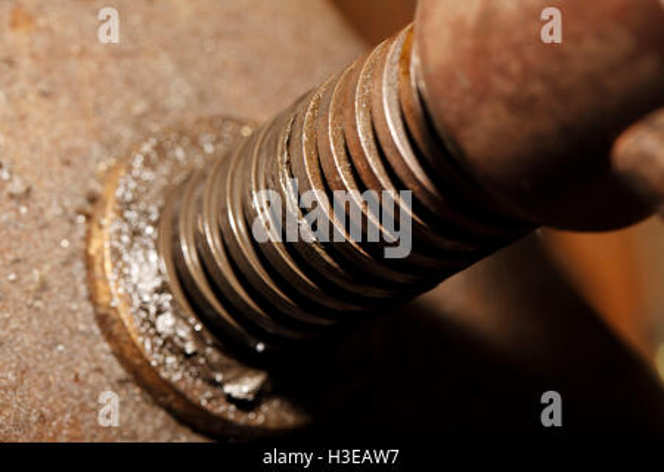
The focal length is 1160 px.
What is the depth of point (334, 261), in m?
0.260
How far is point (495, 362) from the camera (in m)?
0.343
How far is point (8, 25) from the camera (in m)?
0.302
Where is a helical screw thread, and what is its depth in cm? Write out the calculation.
Location: (319, 180)
Edge pixels: (174, 292), (449, 148)
Size in pixels = √((449 - 174)² + (292 - 148)²) = 310 px
Real size ≈ 7.0 cm
Depth = focal length × real size / size in pixels = 1160 × 7.0 / 310 = 26.2 cm
